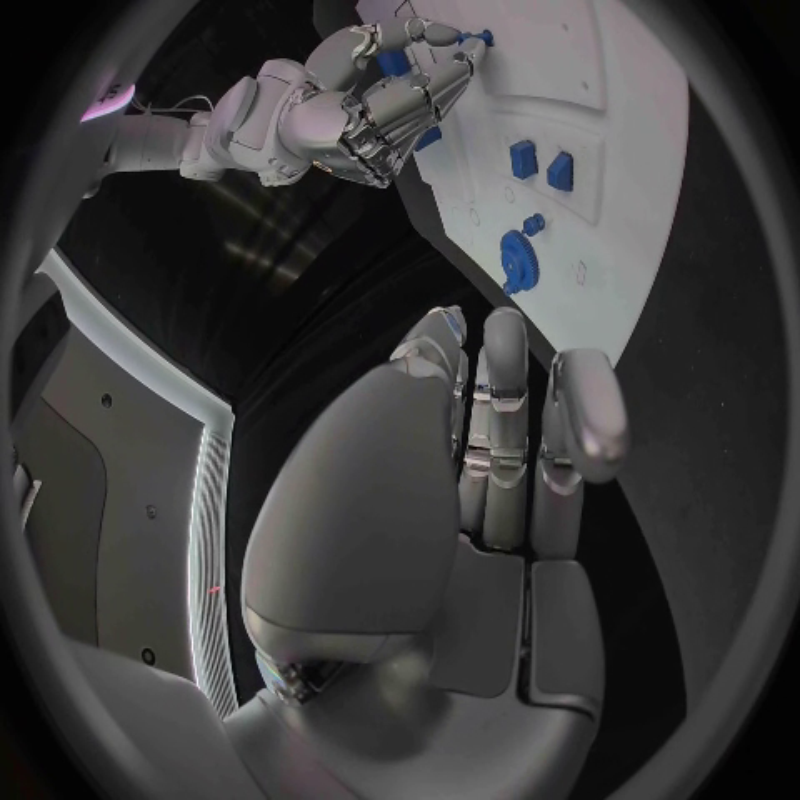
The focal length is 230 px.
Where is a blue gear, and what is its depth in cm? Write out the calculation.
Pixel: (520, 265)
Opposite edges: (517, 232), (522, 288)
Span in pixels = √((522 - 517)² + (288 - 232)²) = 56 px
Actual span ≈ 5.1 cm
Depth = focal length · actual span / span in pixels = 230 · 5.1 / 56 = 20.9 cm
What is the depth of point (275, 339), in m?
1.209
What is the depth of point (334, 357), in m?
1.044
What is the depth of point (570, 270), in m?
0.156
